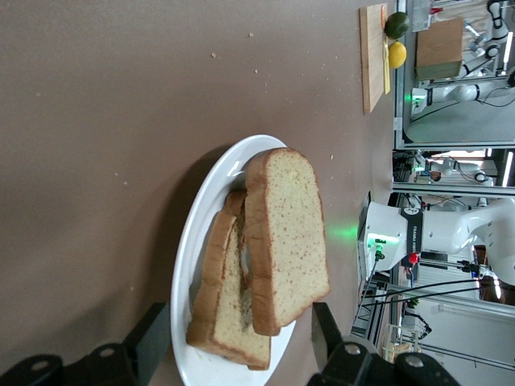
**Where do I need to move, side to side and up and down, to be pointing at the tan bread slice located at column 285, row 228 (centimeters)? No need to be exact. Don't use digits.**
three centimetres to the right and three centimetres up

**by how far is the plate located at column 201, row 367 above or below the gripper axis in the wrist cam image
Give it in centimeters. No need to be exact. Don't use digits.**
six centimetres down

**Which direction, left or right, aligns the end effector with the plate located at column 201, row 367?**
left

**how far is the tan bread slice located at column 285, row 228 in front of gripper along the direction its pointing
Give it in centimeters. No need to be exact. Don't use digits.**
nine centimetres

